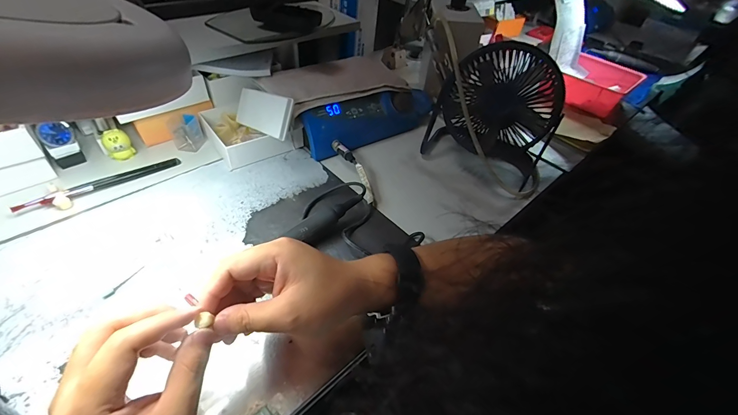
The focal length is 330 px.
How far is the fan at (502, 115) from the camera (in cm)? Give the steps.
Endpoints: (517, 41), (475, 153)
Real span ≈ 19.3 cm
Apparent span = sqrt((517 - 475)^2 + (153 - 41)^2) = 120 px
Distance = focal length * real span / apparent span = 330 * 19.3 / 120 = 53.1 cm
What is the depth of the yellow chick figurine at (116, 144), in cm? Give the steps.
Endpoints: (109, 129), (126, 160)
Real span ≈ 5.2 cm
Apparent span = sqrt((126 - 109)^2 + (160 - 129)^2) = 35 px
Distance = focal length * real span / apparent span = 330 * 5.2 / 35 = 49.0 cm
